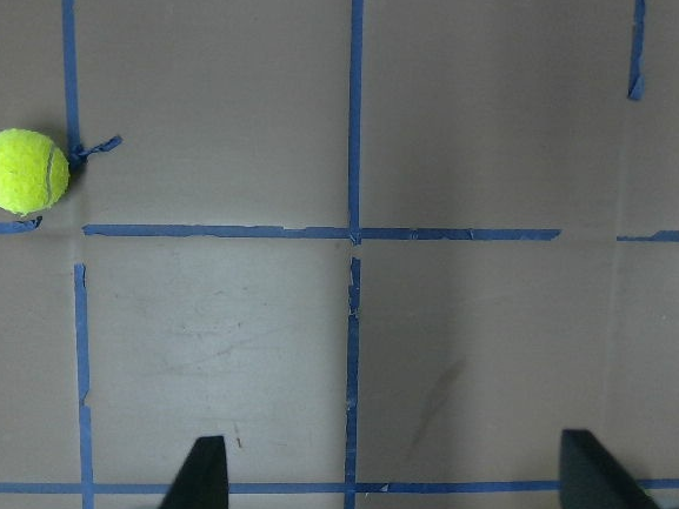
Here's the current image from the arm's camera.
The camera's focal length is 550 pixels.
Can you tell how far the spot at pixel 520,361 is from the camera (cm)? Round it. 50 centimeters
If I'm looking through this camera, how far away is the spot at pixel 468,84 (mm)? 469 millimeters
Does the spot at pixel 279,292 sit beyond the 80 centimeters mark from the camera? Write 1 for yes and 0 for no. 0
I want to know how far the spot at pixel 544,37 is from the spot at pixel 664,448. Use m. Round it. 0.40 meters
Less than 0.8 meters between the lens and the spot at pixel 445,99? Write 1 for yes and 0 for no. 1
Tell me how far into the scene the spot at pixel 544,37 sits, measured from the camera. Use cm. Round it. 47 centimeters
